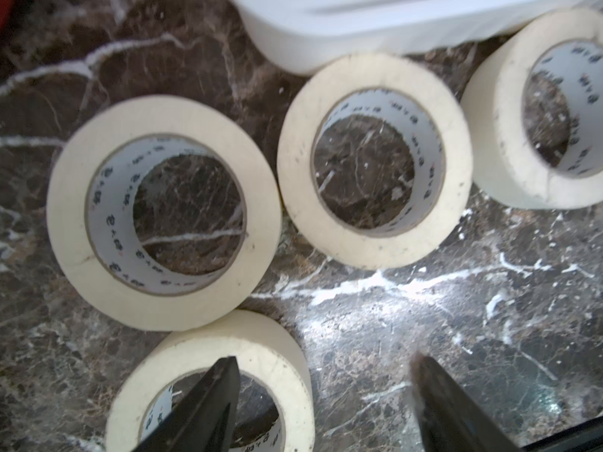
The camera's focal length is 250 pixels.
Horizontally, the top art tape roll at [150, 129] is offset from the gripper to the left.
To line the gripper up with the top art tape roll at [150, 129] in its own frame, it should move 9.0 cm to the left and 7.1 cm up.
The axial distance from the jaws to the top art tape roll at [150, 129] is 7.5 cm.
